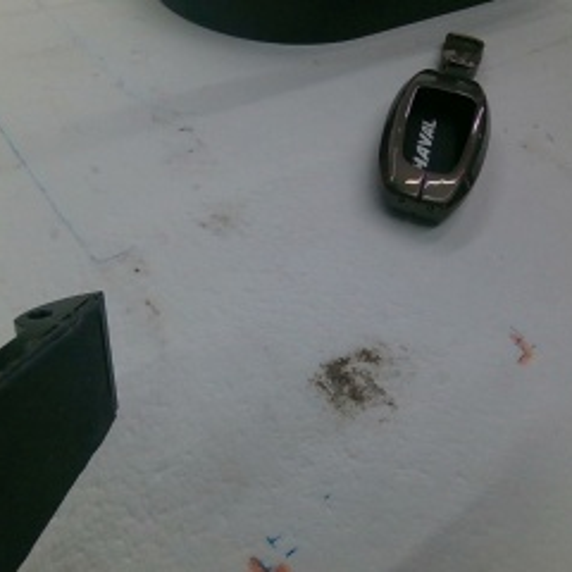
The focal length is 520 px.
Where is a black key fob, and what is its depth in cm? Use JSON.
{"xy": [434, 137], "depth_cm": 21.0}
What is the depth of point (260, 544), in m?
0.122
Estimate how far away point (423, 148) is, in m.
0.204
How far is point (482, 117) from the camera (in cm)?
21.1
